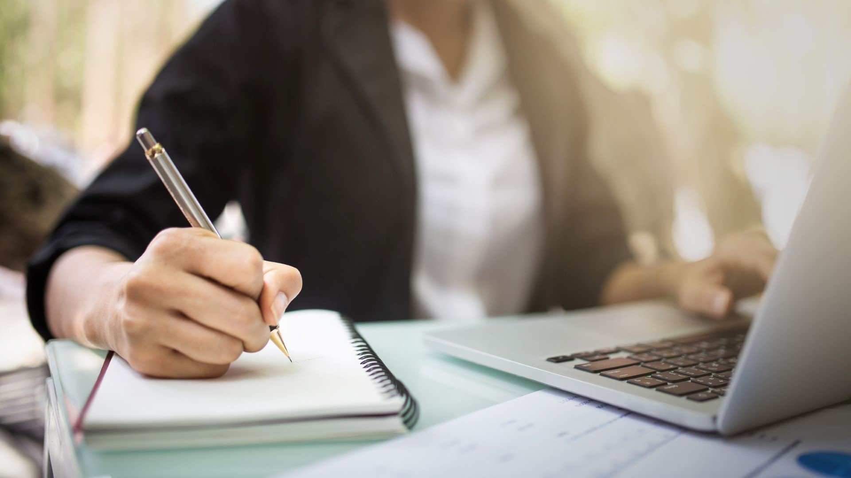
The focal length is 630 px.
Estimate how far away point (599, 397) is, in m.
0.309
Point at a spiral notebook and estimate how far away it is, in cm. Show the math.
Position in the image: (258, 395)
Endpoints: (82, 423), (396, 379)
Apparent span = √((396 - 82)² + (423 - 379)²) = 317 px
True span ≈ 13.7 cm
Depth = focal length × true span / apparent span = 630 × 13.7 / 317 = 27.2 cm
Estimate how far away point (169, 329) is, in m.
0.285
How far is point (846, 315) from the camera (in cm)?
30.2
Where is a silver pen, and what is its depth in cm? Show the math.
Position in the image: (185, 201)
Endpoints: (139, 129), (291, 360)
Apparent span = √((291 - 139)² + (360 - 129)²) = 277 px
True span ≈ 14.2 cm
Depth = focal length × true span / apparent span = 630 × 14.2 / 277 = 32.3 cm
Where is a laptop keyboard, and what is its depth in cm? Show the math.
Position in the image: (669, 364)
Endpoints: (548, 360), (735, 362)
Apparent span = √((735 - 548)² + (362 - 360)²) = 187 px
True span ≈ 10.6 cm
Depth = focal length × true span / apparent span = 630 × 10.6 / 187 = 35.7 cm
